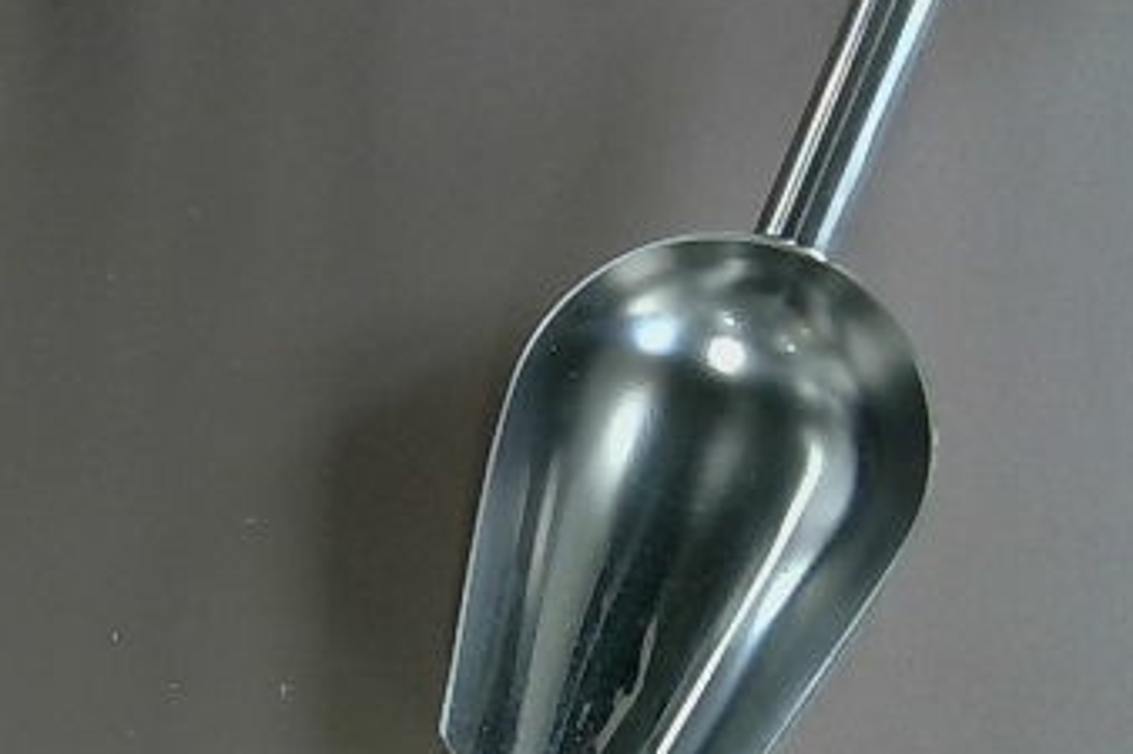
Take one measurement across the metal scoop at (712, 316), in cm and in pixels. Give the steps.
Physical size ≈ 7.8 cm
Edges: (590, 276), (921, 386)
Size in pixels = √((921 − 590)² + (386 − 276)²) = 349 px
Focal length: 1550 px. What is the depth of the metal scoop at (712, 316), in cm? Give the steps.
Depth = focal length × physical size ÷ size in pixels = 1550 × 7.8 ÷ 349 = 34.6 cm
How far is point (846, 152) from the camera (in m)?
0.347
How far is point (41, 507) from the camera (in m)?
0.383
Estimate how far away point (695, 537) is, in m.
0.371
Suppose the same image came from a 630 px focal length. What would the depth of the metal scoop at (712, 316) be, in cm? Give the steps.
Depth = focal length × physical size ÷ size in pixels = 630 × 7.8 ÷ 349 = 14.1 cm
